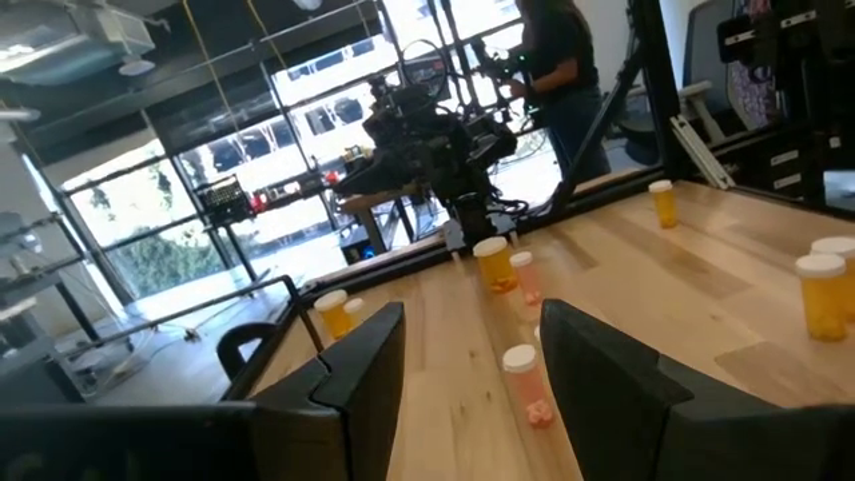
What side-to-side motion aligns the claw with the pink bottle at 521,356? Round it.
0.06 m to the right
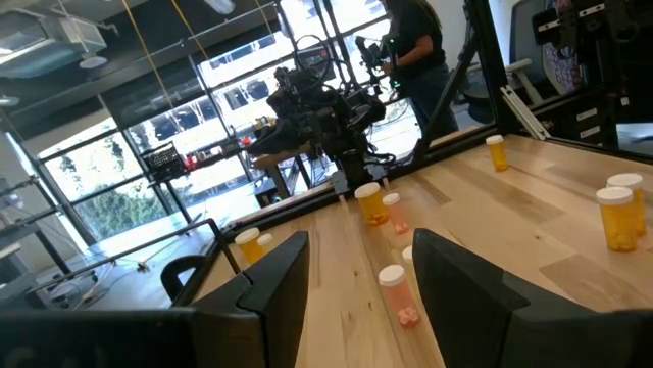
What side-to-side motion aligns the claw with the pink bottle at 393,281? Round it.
0.05 m to the right
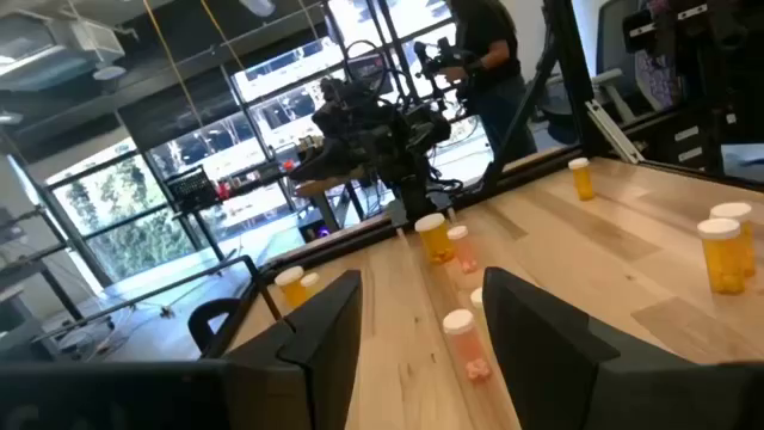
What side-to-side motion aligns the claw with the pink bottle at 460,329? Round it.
0.05 m to the right
